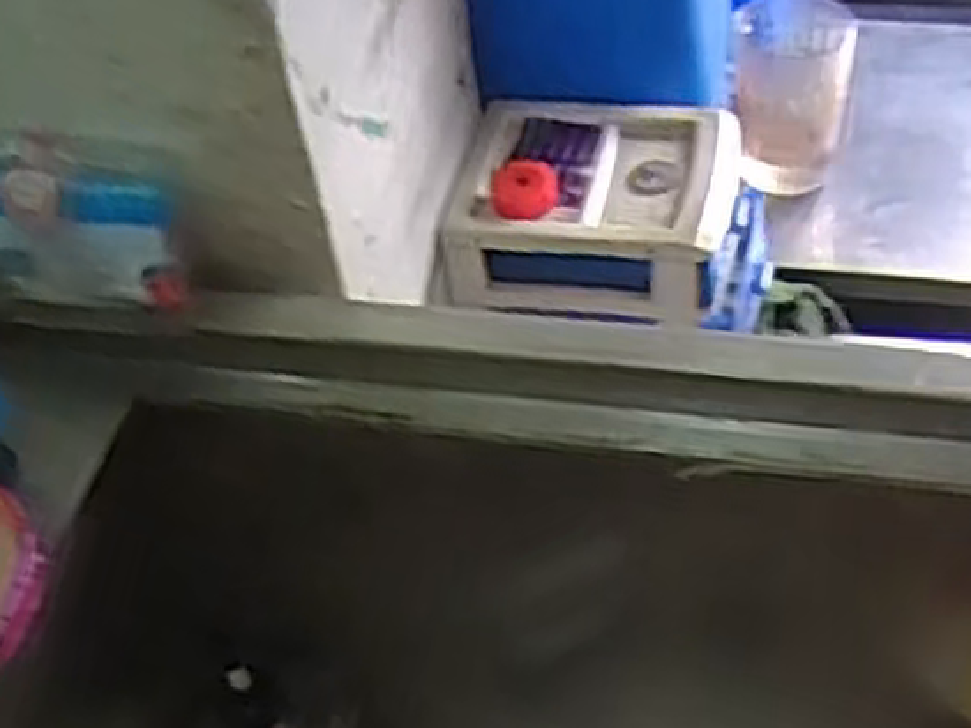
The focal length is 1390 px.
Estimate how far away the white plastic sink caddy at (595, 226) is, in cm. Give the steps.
Opposite edges: (445, 215), (735, 215)
Physical size ≈ 17.7 cm
Apparent size = 735 - 445 = 290 px
Distance = focal length * physical size / apparent size = 1390 * 17.7 / 290 = 84.8 cm
